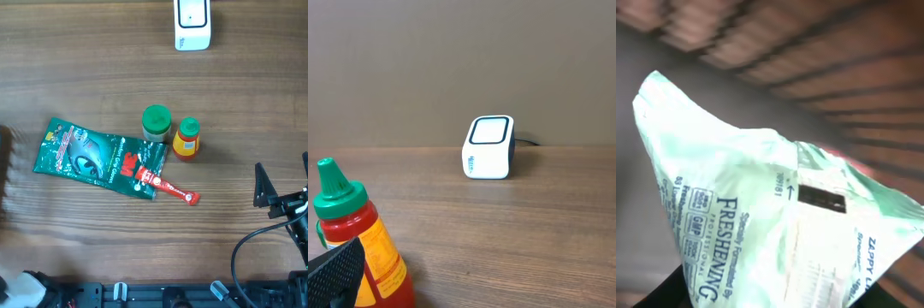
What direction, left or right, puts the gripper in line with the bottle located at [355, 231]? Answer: left
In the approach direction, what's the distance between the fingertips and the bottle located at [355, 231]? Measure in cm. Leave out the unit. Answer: 10.3
